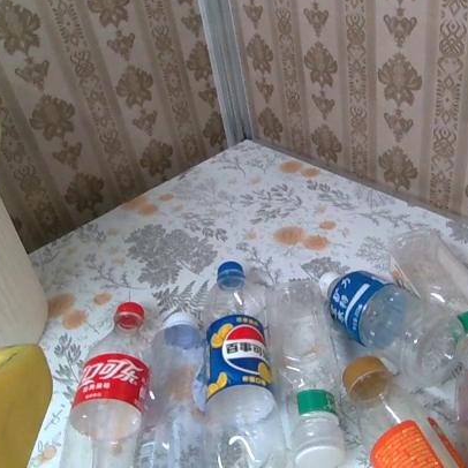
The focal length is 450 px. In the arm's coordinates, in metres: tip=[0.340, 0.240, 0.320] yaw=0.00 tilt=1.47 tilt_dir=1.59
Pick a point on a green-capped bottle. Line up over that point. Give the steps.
Green-capped bottle: pixel (316, 427)
Going straight down, the gripper lands: below the picture
Offset right in the picture ≈ 0.002 m
Offset up in the picture ≈ 0.138 m
Picture right, in the arm's axes = (cos(yaw), sin(yaw)) = (cos(0.00), sin(0.00)) = (1.000, 0.000)
Picture up, in the arm's axes = (-sin(yaw), cos(yaw)) = (0.000, 1.000)
Move = offset right × picture right + offset up × picture up = 0.002 × (1.000, 0.000) + 0.138 × (0.000, 1.000) = (0.002, 0.138) m
Goal = tip + move = (0.340, 0.240) + (0.002, 0.138) = (0.342, 0.378) m
Distance to move = √(0.002² + 0.138²) = 0.138 m
Lined up before moving (within 0.02 m)? 0.138 ≥ 0.02, so no
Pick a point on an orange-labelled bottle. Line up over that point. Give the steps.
Orange-labelled bottle: pixel (402, 448)
Going straight down, the gripper lands: below the picture
Offset right in the picture ≈ 0.060 m
Offset up in the picture ≈ 0.110 m
Picture right, in the arm's axes = (cos(yaw), sin(yaw)) = (cos(0.00), sin(0.00)) = (1.000, 0.000)
Picture up, in the arm's axes = (-sin(yaw), cos(yaw)) = (0.000, 1.000)
Move = offset right × picture right + offset up × picture up = 0.060 × (1.000, 0.000) + 0.110 × (0.000, 1.000) = (0.060, 0.110) m
Goal = tip + move = (0.340, 0.240) + (0.060, 0.110) = (0.400, 0.350) m
Distance to move = √(0.060² + 0.110²) = 0.125 m
Lined up before moving (within 0.02 m)? 0.125 ≥ 0.02, so no
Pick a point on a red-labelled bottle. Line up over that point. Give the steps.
Red-labelled bottle: pixel (115, 387)
Going straight down, the gripper lands: below the picture
Offset right in the picture ≈ -0.164 m
Offset up in the picture ≈ 0.179 m
Picture right, in the arm's axes = (cos(yaw), sin(yaw)) = (cos(0.00), sin(0.00)) = (1.000, 0.000)
Picture up, in the arm's axes = (-sin(yaw), cos(yaw)) = (0.000, 1.000)
Move = offset right × picture right + offset up × picture up = -0.164 × (1.000, 0.000) + 0.179 × (0.000, 1.000) = (-0.164, 0.179) m
Goal = tip + move = (0.340, 0.240) + (-0.164, 0.179) = (0.176, 0.419) m
Distance to move = √((-0.164)² + 0.179²) = 0.243 m
Lined up before moving (within 0.02 m)? 0.243 ≥ 0.02, so no
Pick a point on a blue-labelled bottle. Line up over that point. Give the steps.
Blue-labelled bottle: pixel (238, 357)
Going straight down, the gripper lands: below the picture
Offset right in the picture ≈ -0.058 m
Offset up in the picture ≈ 0.195 m
Picture right, in the arm's axes = (cos(yaw), sin(yaw)) = (cos(0.00), sin(0.00)) = (1.000, 0.000)
Picture up, in the arm's axes = (-sin(yaw), cos(yaw)) = (0.000, 1.000)
Move = offset right × picture right + offset up × picture up = -0.058 × (1.000, 0.000) + 0.195 × (0.000, 1.000) = (-0.058, 0.195) m
Goal = tip + move = (0.340, 0.240) + (-0.058, 0.195) = (0.282, 0.435) m
Distance to move = √((-0.058)² + 0.195²) = 0.203 m
Lined up before moving (within 0.02 m)? 0.203 ≥ 0.02, so no
